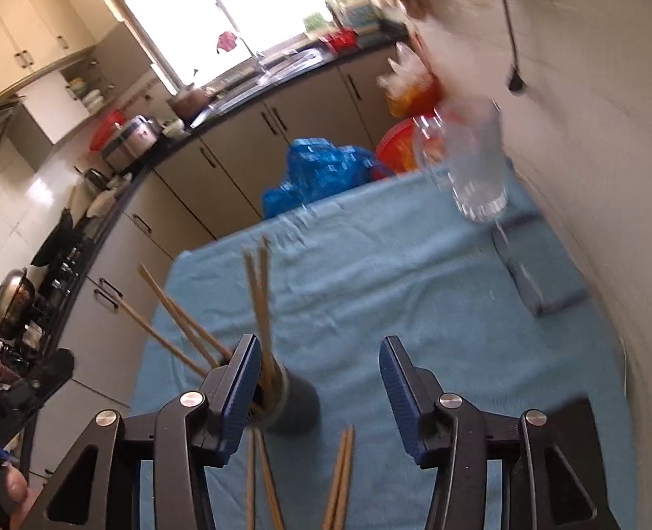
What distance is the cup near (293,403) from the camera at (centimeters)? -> ~26.2 centimeters.
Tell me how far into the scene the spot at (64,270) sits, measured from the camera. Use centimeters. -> ~89.5 centimeters.
